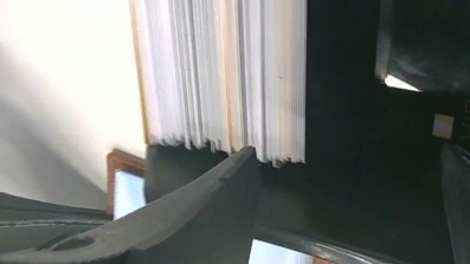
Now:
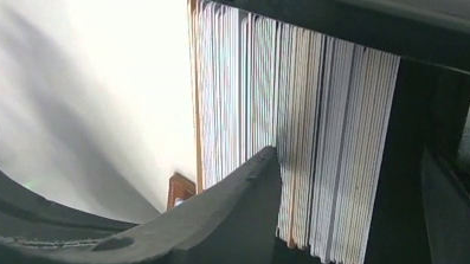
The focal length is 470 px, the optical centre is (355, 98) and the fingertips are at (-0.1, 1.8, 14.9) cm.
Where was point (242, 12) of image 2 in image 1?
out of view
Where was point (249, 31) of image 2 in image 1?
out of view
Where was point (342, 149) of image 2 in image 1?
[263, 46]
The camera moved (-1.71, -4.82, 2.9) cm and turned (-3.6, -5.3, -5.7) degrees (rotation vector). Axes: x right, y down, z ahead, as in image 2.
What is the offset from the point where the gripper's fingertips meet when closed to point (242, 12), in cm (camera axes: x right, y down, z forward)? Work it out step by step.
Same point in image 1: out of view, so can't triangulate
Estimated depth ≈ 13.5 cm
Right of the camera = (x - centre x) * depth / focal length = (242 - 355) * 13.5 / 470 = -3.2 cm
Down from the camera = (y - centre y) * depth / focal length = (12 - 98) * 13.5 / 470 = -2.5 cm
Offset = (right, down, depth) - fingertips = (-3.2, -2.5, 13.5) - (-0.1, 1.8, 14.9) = (-3.1, -4.3, -1.4) cm
If I closed now, would that point be between the fingertips? no
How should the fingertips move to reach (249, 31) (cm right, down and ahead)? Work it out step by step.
Same point in image 1: out of view, so can't triangulate
Estimated depth ≈ 13.7 cm
Right of the camera = (x - centre x) * depth / focal length = (249 - 355) * 13.7 / 470 = -3.1 cm
Down from the camera = (y - centre y) * depth / focal length = (31 - 98) * 13.7 / 470 = -2.0 cm
Offset = (right, down, depth) - fingertips = (-3.1, -2.0, 13.7) - (-0.1, 1.8, 14.9) = (-3.0, -3.8, -1.2) cm
If I closed now, would that point be between the fingertips? no
